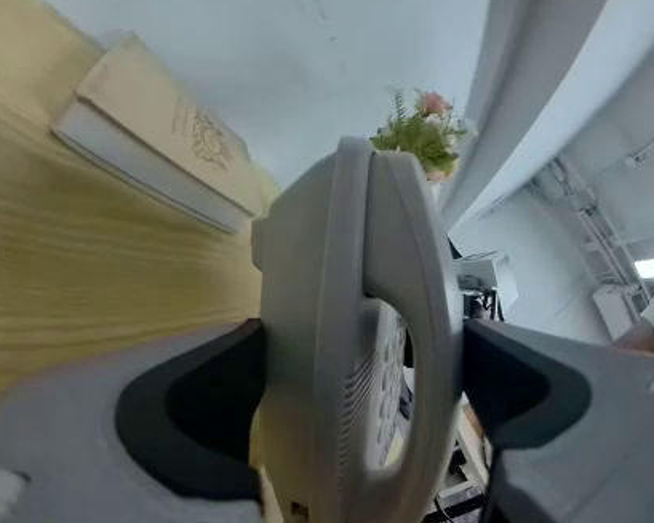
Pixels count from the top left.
Query: How far does the camera sit from the point at (437, 171)?
A. 0.152 metres
B. 0.641 metres
C. 0.074 metres
D. 0.313 metres
Result: D
Query: How far is the point at (202, 191) from where the picture was taken?
A. 0.146 metres
B. 0.225 metres
Result: B
Query: How far away from the viewer does the point at (304, 63) sit?
A. 0.291 metres
B. 0.519 metres
Result: A
Query: In terms of depth, which comes first from the camera: the point at (523, 256) or the point at (434, 322)?
A. the point at (434, 322)
B. the point at (523, 256)
Result: A
Query: The point at (523, 256) to the point at (437, 171), how far?
A. 5.104 metres
B. 1.251 metres
C. 1.998 metres
D. 3.194 metres
Result: D
Query: Judge whether the point at (202, 125) lies more than 0.1 metres away from the camera.
A. No
B. Yes
Result: B
